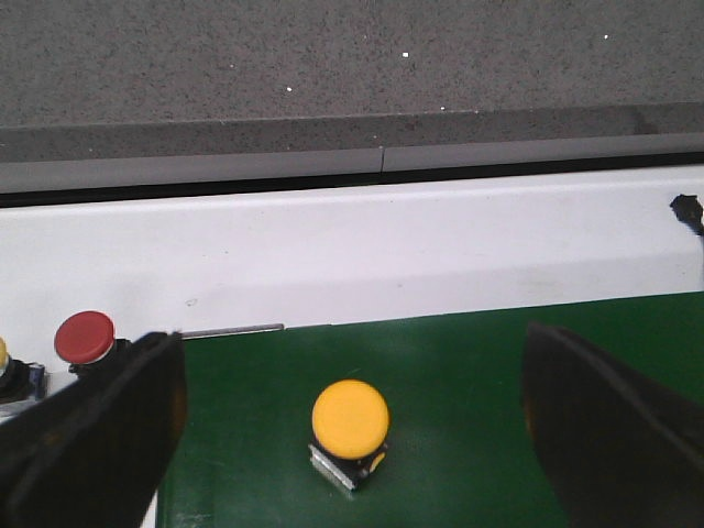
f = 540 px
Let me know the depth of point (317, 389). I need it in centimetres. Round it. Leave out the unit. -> 35
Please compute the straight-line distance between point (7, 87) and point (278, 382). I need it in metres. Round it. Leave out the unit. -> 0.35
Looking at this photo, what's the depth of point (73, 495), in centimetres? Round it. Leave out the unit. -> 7
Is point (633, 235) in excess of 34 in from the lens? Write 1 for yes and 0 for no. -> 0
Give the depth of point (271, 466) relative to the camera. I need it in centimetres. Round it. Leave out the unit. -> 32
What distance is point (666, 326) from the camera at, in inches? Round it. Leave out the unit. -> 15
